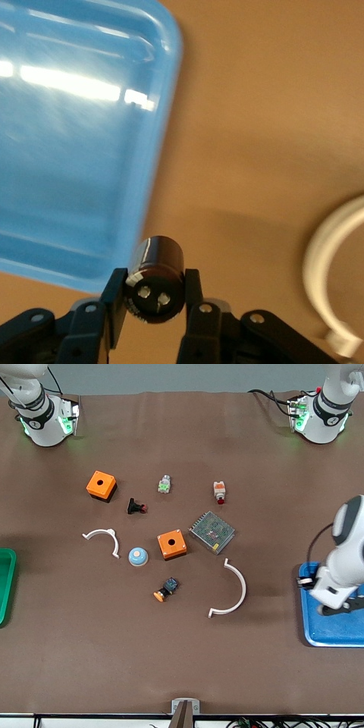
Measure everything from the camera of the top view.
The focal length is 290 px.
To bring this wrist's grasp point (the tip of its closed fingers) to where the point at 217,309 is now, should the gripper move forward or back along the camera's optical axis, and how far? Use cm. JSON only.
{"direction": "back", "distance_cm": 4.6}

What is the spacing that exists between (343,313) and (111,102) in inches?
12.78

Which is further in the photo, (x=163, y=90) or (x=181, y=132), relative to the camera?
(x=181, y=132)

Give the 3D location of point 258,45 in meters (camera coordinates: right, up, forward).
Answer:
(0.067, 0.119, 0.259)

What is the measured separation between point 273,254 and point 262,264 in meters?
0.016

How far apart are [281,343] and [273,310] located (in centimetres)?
24.7

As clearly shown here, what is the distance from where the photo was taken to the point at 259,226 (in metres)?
0.296

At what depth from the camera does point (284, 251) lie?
0.302m

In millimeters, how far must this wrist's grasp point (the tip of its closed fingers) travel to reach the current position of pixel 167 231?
136

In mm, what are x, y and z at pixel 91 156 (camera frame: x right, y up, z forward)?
(-88, 25, 281)

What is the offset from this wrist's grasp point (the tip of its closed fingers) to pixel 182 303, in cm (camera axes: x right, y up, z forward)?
(1.5, 0.7, -2.5)

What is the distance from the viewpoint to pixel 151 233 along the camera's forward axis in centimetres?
29.9

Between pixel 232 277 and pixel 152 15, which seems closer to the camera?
pixel 152 15

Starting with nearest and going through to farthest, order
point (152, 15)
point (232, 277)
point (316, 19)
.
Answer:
point (152, 15)
point (316, 19)
point (232, 277)

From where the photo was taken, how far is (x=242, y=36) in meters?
0.258

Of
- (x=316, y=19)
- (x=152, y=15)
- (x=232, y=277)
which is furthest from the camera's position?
(x=232, y=277)

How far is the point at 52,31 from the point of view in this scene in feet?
0.845

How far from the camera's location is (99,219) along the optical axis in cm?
29.5

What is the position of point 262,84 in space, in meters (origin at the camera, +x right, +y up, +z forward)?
(0.072, 0.088, 0.266)

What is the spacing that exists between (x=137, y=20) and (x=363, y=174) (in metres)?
0.248

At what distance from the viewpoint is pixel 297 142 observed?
0.909 ft

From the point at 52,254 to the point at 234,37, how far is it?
273mm

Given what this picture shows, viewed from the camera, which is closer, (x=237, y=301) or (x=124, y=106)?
(x=124, y=106)

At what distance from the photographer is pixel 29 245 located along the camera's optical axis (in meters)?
0.299

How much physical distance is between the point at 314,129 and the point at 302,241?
0.367 feet

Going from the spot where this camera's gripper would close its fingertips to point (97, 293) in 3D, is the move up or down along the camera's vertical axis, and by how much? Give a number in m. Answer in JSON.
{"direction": "down", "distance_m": 0.046}

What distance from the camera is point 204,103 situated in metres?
0.271
